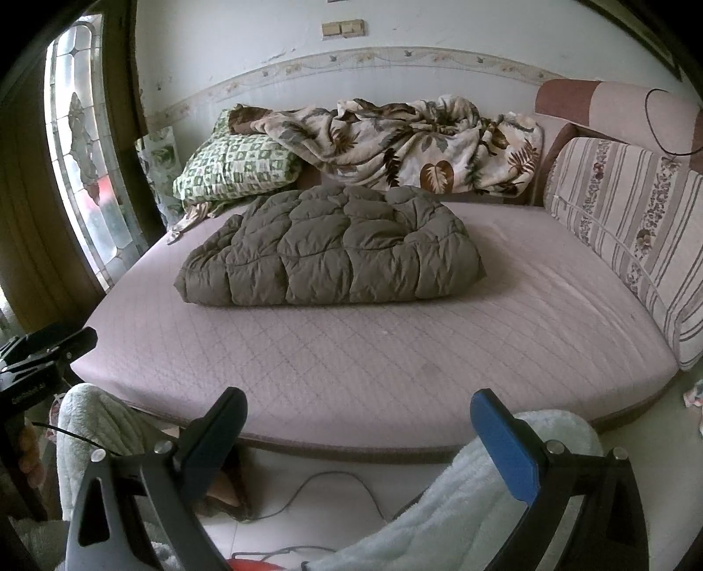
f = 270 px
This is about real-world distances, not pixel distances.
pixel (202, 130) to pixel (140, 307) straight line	100.6cm
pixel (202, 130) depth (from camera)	93.9cm
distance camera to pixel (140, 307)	47.7cm
